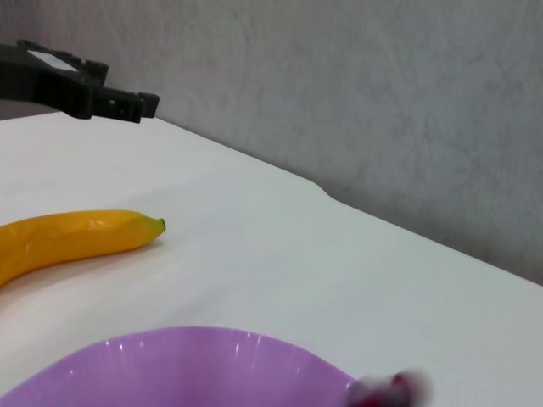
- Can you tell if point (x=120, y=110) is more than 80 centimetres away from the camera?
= No.
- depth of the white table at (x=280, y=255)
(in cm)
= 49.0
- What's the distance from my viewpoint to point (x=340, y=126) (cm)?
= 64.1
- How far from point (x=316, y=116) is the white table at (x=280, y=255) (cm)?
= 24.0
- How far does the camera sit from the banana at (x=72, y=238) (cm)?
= 41.9
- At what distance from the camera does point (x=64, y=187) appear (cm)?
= 55.9
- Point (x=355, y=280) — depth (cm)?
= 47.0
